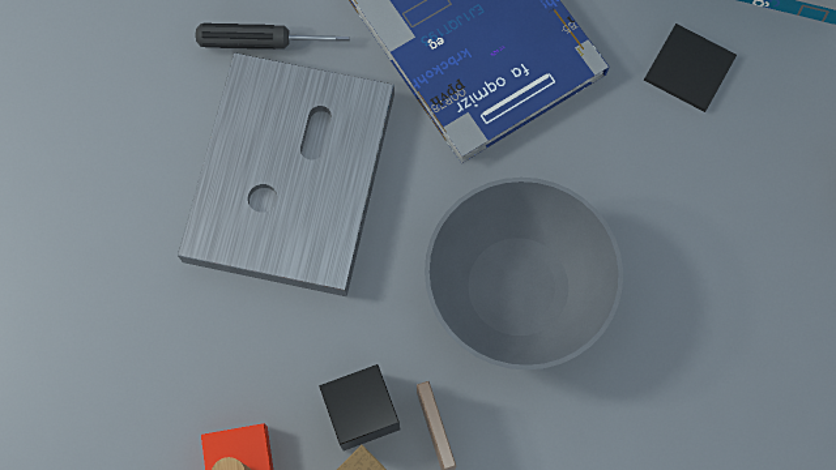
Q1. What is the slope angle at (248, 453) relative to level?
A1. 0°

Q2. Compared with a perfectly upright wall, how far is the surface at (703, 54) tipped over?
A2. 90°

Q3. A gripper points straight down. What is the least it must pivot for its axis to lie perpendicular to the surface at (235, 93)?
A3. 0°

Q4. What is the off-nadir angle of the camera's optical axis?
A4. 16°

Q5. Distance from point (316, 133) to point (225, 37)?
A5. 4 inches

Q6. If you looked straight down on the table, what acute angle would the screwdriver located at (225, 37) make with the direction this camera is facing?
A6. 89°

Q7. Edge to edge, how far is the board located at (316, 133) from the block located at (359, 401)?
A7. 2 inches

